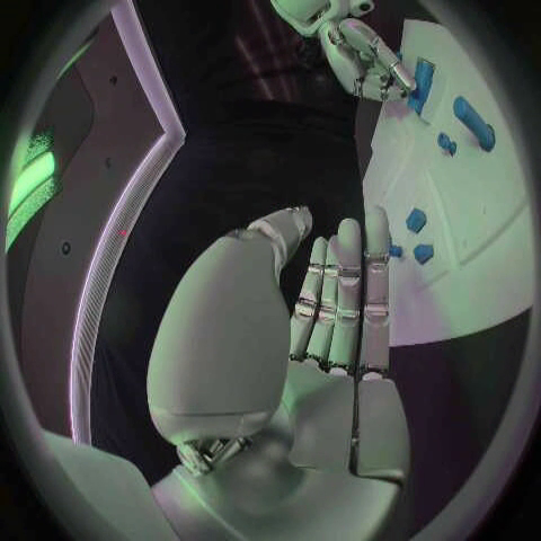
> Point (x=389, y=192) or point (x=306, y=124): which one is farther away from the camera? Tell me briefly.
When point (x=389, y=192) and point (x=306, y=124) are compared by camera distance, the farther is point (x=306, y=124).
> Which is at less depth: point (x=174, y=177) or point (x=405, y=319)? Tell me briefly.
Looking at point (x=174, y=177) and point (x=405, y=319), the camera sits closer to point (x=405, y=319).
> Camera-to-point (x=247, y=133) range? (Unit: mm) Tell me briefly.
Relative to the camera, point (x=247, y=133) sits at a depth of 1215 millimetres.
